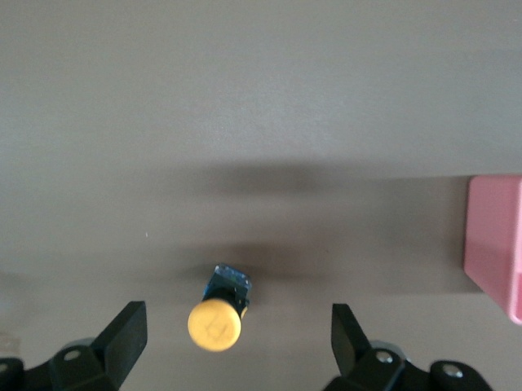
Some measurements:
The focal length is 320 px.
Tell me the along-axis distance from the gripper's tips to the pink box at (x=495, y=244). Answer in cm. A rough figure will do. The pink box at (x=495, y=244): 8 cm.
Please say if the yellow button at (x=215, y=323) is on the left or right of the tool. The answer is left.
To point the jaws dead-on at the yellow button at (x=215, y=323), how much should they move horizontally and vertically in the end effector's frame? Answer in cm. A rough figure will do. Move the gripper 2 cm to the left and 4 cm down.
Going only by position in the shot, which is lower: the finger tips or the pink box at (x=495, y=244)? In the shot, the finger tips appear lower than the pink box at (x=495, y=244).
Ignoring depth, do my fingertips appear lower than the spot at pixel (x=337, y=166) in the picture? Yes.
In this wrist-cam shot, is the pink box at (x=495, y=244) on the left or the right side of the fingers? Right for the pink box at (x=495, y=244).
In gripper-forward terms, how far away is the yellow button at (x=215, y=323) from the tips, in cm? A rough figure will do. 6 cm ahead.
